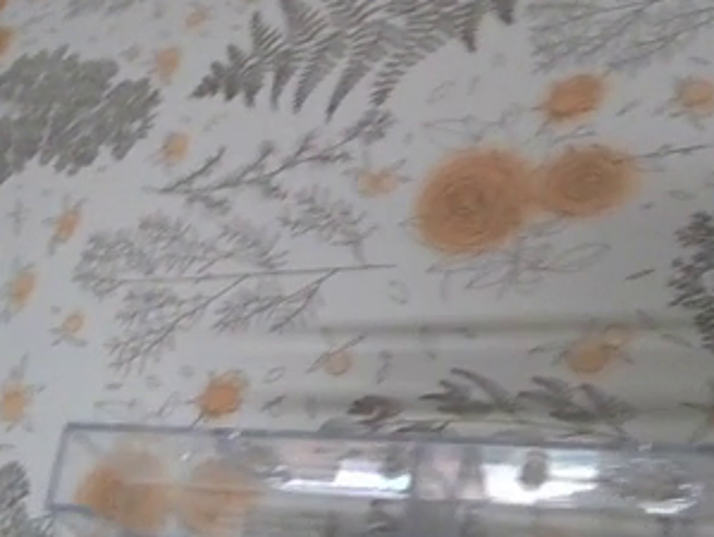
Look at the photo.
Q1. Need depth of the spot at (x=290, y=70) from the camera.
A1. 42.4 cm

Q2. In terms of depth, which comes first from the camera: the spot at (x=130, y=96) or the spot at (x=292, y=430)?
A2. the spot at (x=292, y=430)

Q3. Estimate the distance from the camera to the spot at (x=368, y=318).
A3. 34.4 cm

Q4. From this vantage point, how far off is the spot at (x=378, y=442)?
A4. 31.9 cm

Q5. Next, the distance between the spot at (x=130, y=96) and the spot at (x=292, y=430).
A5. 21.1 cm

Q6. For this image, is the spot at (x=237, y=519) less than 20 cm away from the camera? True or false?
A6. false

